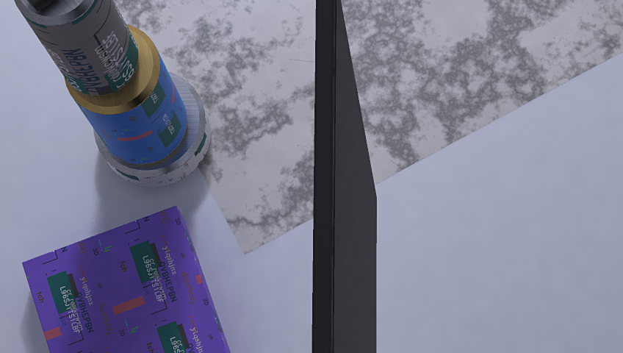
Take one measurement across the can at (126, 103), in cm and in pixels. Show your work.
Real size ≈ 6.4 cm
Edges: (93, 126), (169, 75)
Size in the image = √((169 − 93)² + (126 − 75)²) = 92 px
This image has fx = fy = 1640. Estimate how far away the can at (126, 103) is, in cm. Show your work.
Distance = focal length × real size / size in the image = 1640 × 6.4 / 92 = 114.1 cm
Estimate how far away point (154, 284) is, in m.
1.186
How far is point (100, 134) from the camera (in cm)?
116.7
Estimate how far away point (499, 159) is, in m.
1.228
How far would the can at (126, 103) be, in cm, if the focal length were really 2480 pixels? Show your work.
Distance = focal length × real size / size in the image = 2480 × 6.4 / 92 = 172.5 cm
